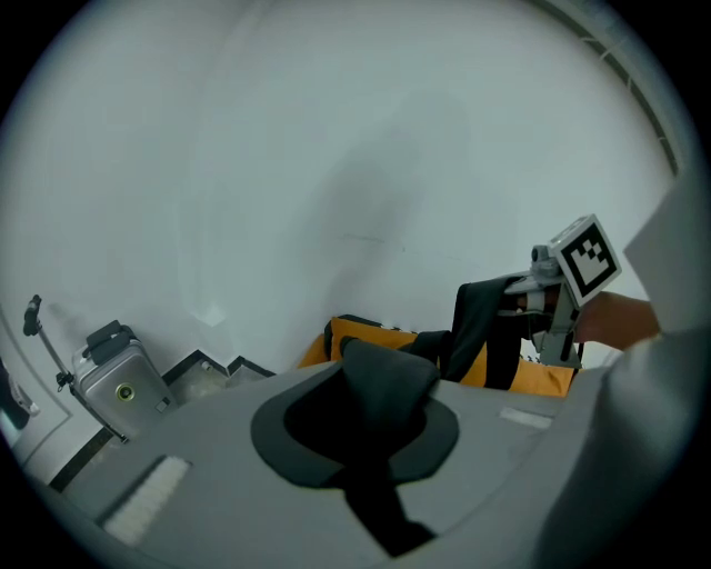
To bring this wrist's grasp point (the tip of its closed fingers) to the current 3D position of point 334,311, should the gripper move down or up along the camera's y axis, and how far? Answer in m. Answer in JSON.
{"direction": "down", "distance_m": 0.061}

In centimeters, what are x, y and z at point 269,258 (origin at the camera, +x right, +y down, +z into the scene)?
(-34.0, -9.7, 62.8)

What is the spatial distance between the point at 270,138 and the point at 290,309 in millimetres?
687

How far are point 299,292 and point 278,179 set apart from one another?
0.437 meters

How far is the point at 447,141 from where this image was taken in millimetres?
385

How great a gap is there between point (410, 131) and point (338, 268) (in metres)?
0.510

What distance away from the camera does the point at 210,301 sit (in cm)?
79.4

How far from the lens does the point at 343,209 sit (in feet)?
1.697

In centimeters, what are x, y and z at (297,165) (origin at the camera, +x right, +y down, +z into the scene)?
(-19.5, -40.4, 49.0)

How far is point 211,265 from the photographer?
0.707 meters

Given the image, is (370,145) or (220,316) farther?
(220,316)

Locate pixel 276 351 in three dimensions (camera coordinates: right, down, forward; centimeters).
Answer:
(-41.8, 37.1, 81.3)

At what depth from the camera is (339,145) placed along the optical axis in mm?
448

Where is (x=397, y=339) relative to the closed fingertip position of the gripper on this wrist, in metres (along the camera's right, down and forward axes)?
(0.124, 0.121, 0.379)

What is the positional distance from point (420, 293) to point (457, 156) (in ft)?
1.542

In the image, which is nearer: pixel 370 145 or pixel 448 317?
pixel 370 145

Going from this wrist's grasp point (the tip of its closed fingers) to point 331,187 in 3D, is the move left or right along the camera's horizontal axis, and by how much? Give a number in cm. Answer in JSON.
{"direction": "left", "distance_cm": 8.1}

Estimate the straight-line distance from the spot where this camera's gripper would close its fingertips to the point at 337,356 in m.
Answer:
0.388

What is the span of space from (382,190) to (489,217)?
359 millimetres

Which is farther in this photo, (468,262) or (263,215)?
(263,215)

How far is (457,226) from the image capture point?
0.468 meters

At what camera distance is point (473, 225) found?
45.6cm

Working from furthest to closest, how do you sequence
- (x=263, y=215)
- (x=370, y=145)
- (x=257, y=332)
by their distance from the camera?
1. (x=257, y=332)
2. (x=263, y=215)
3. (x=370, y=145)

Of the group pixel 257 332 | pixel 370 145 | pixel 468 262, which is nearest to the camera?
pixel 370 145

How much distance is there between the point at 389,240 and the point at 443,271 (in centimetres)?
21.2

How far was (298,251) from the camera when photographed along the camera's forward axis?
0.595m

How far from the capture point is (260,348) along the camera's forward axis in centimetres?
83.6
